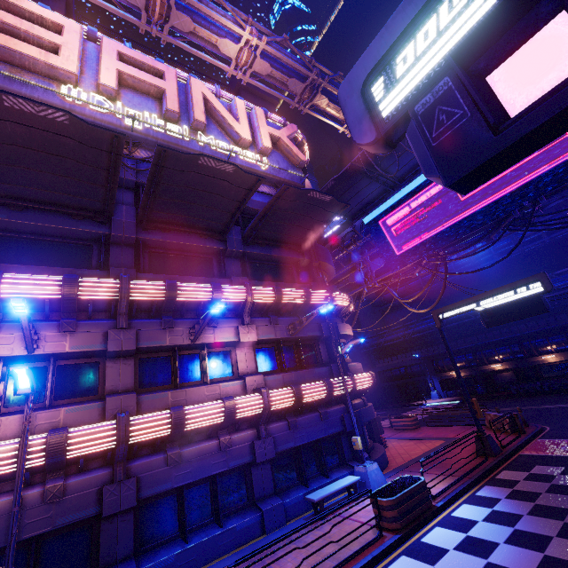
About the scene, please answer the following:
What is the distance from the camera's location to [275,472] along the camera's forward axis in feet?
39.2

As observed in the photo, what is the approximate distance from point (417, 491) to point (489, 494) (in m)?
2.98

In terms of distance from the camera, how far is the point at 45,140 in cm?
838

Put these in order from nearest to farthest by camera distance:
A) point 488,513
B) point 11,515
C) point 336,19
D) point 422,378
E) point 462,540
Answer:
1. point 11,515
2. point 462,540
3. point 488,513
4. point 422,378
5. point 336,19

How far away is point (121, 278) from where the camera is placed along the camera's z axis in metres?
10.1

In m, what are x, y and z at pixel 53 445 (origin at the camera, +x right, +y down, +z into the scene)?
(-6.09, 4.26, 7.52)

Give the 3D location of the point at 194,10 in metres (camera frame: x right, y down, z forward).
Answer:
(-4.82, -14.79, 15.34)

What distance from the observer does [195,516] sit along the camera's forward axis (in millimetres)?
9883

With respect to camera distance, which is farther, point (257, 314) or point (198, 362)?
point (257, 314)

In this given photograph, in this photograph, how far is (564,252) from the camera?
4519 centimetres

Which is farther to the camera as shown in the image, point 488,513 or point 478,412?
point 478,412

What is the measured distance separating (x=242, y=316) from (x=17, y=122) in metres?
9.58

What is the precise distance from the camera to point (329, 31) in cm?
6738

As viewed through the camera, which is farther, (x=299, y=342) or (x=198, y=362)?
(x=299, y=342)

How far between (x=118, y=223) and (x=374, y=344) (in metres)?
41.8

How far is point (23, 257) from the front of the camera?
400 inches

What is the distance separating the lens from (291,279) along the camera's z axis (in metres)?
16.9

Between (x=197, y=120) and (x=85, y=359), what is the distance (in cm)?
1214

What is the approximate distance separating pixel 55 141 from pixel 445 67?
10577 mm

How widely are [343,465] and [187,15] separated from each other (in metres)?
24.8

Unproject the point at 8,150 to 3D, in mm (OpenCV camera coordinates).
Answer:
(-8202, -3976, 8453)

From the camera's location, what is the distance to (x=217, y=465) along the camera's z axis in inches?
404

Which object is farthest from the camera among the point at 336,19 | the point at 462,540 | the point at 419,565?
the point at 336,19
